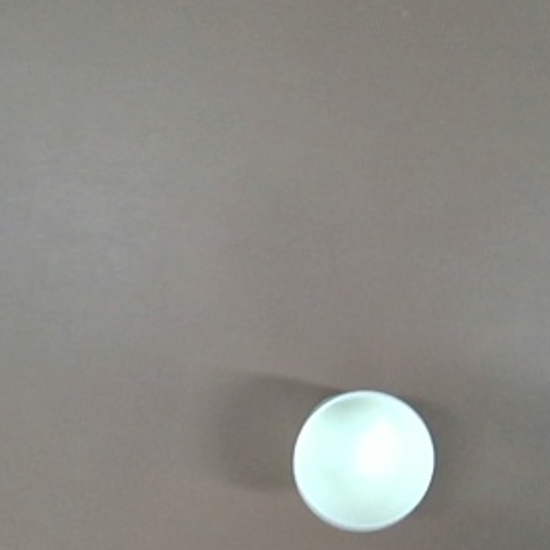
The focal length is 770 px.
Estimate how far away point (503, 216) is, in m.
0.487
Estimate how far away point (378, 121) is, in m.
0.481
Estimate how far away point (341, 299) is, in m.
0.494
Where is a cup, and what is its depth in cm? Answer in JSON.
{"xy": [365, 461], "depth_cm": 43.3}
